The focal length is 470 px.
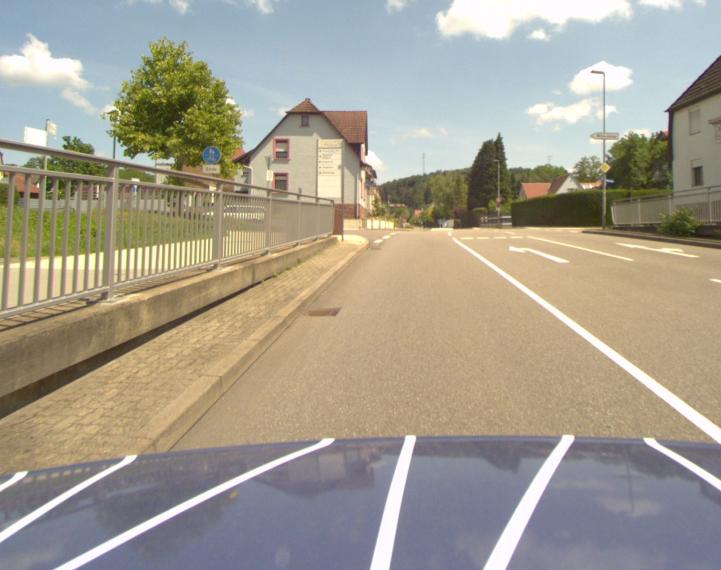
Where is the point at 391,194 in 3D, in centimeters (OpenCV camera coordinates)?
(298, -835, 4241)

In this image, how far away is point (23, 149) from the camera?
16.4 meters

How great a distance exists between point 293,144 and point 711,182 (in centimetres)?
2937

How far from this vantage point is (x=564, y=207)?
3652cm

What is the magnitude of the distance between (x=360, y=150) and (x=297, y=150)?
5.35 meters

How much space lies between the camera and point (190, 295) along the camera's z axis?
5.86 meters

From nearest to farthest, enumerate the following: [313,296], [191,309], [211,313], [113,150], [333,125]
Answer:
[191,309]
[211,313]
[313,296]
[113,150]
[333,125]

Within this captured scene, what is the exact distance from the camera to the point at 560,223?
121ft

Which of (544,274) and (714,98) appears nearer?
(544,274)

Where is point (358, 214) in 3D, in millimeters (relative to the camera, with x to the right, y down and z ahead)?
(-5, -5831, 38185)

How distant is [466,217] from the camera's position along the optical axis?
252 feet

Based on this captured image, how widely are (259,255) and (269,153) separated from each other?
104 feet

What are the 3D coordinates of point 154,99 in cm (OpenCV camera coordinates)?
(-869, -794, 1982)

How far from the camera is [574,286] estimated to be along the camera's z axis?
870 cm

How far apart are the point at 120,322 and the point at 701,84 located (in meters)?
29.2

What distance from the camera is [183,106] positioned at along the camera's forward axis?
20565 millimetres

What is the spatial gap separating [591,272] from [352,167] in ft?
97.8

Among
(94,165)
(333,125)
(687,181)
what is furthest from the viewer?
(94,165)

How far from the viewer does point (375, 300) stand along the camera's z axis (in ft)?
27.0

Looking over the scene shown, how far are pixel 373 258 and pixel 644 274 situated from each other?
24.5ft

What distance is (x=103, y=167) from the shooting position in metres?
60.6

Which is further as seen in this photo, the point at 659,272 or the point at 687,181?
the point at 687,181
